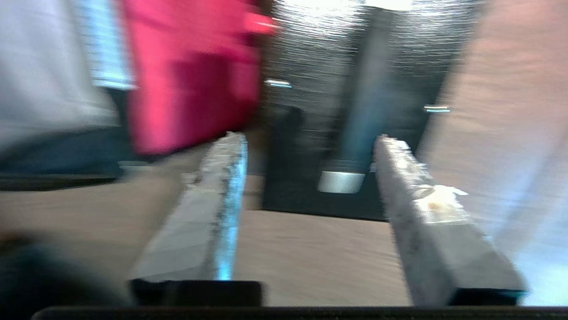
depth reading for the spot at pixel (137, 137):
24.0 centimeters
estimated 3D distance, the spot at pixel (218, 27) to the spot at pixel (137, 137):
14.7 centimeters
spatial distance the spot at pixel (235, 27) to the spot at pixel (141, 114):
15.6 centimeters
